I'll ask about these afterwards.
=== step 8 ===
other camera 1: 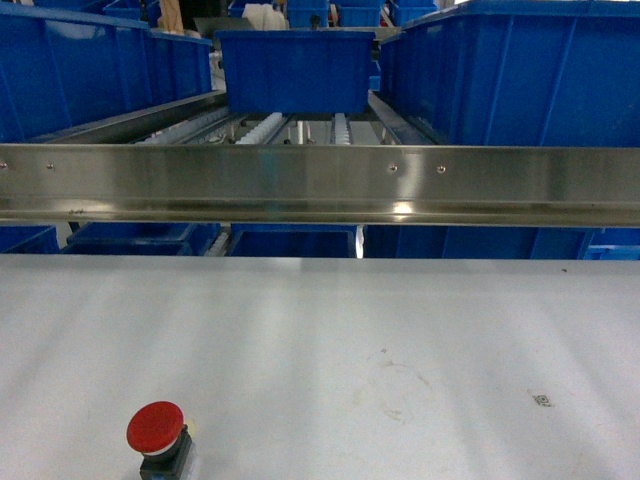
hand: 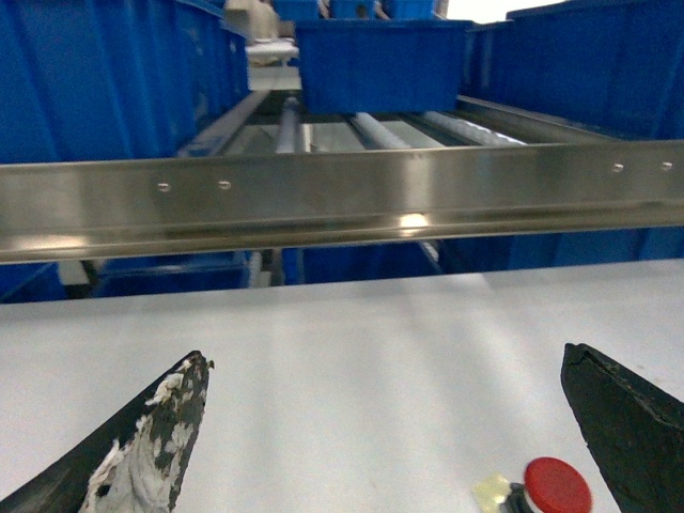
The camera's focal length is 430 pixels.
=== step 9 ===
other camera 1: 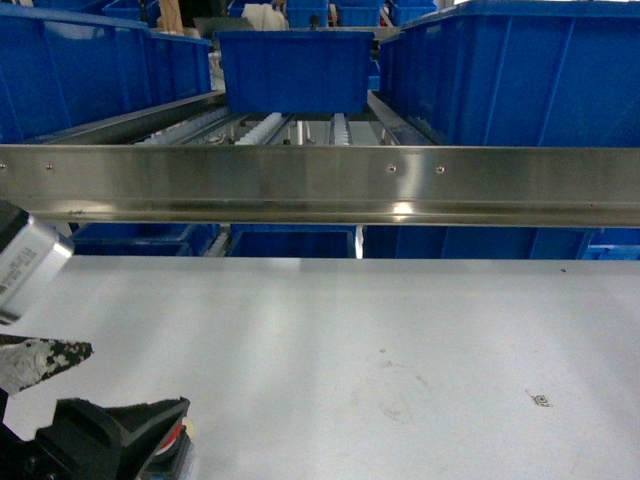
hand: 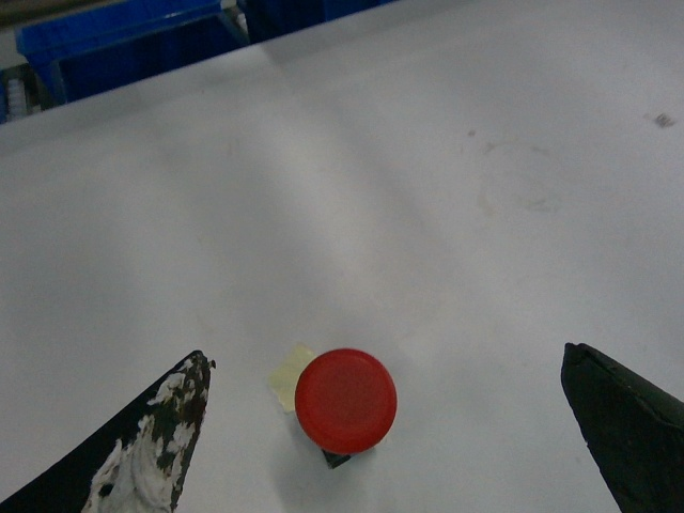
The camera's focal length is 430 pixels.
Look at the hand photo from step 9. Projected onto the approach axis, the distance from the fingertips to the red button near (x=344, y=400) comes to 3.6 cm.
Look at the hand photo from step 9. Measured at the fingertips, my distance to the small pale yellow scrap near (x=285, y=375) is 14.3 cm.
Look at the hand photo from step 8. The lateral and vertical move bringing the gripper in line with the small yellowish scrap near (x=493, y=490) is 9.8 cm right and 23.8 cm down.
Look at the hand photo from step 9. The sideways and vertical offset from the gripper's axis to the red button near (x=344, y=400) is 1.1 cm left and 5.1 cm down.
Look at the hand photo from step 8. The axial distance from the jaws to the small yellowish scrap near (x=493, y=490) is 11.8 cm.
